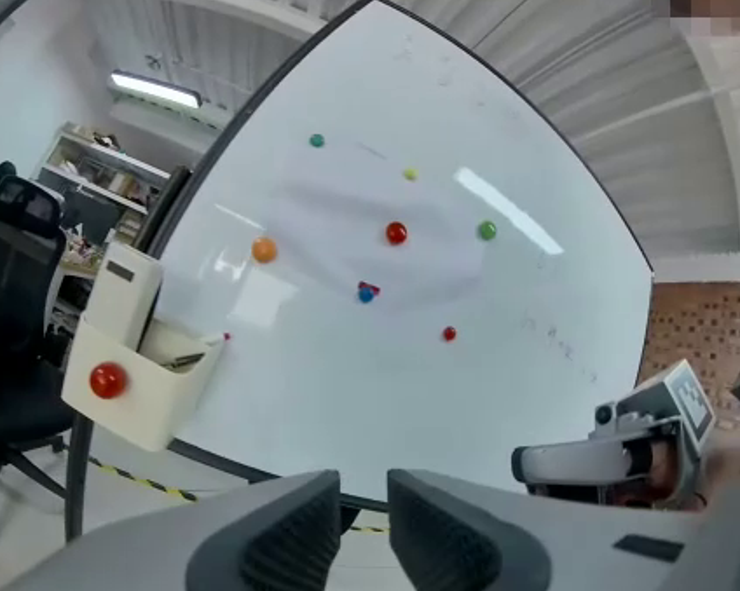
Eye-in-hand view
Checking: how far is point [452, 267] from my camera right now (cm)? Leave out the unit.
39
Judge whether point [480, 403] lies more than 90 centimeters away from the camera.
Nope.
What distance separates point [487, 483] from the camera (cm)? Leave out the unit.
38
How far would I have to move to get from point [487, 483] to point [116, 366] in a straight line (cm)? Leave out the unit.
55
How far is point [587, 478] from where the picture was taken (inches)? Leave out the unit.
4
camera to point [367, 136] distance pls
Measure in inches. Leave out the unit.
14
